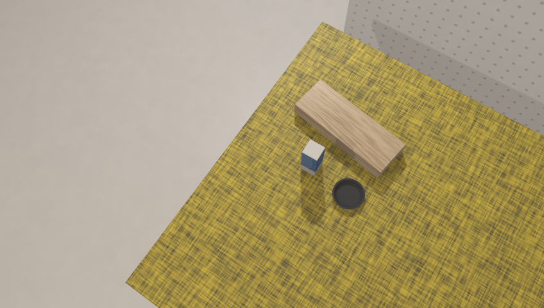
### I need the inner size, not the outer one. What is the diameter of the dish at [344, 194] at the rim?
5.9 cm

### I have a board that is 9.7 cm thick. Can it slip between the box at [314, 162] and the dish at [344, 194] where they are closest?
no

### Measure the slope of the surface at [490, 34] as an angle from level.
90 degrees

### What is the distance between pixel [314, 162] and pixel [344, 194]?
10.8 cm

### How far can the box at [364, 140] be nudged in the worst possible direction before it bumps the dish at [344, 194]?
3.6 cm

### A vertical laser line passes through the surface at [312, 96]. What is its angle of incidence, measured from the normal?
0 degrees

